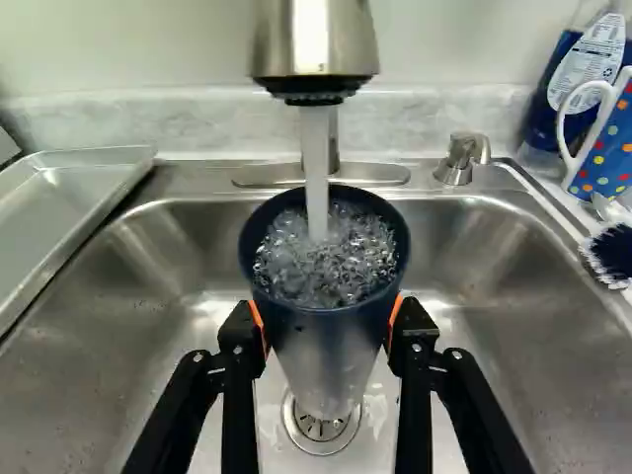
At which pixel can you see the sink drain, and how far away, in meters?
(321, 430), 0.322 meters

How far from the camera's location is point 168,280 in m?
0.377

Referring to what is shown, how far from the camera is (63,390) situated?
0.230m

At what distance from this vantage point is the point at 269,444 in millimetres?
309

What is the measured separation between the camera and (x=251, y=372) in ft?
0.380

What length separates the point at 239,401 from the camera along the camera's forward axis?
0.323 ft

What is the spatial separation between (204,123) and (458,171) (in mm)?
389

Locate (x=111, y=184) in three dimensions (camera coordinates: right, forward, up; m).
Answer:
(-0.309, 0.336, 0.090)

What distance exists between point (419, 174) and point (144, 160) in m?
0.407

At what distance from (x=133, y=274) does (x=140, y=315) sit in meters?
0.060

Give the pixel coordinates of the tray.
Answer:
(74, 202)

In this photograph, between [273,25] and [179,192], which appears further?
[179,192]

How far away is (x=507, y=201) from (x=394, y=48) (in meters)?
0.262

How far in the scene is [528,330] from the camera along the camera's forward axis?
28.9 centimetres

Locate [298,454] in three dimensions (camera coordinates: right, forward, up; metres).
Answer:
(-0.035, 0.303, -0.270)

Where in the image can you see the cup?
(326, 360)

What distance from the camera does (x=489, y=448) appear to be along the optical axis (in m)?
0.081

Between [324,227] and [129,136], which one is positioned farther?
[129,136]

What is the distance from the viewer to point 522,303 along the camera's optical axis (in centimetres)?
29.9

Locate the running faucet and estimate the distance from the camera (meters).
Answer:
[314, 40], 0.075 meters

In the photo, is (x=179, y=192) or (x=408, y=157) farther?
(x=408, y=157)
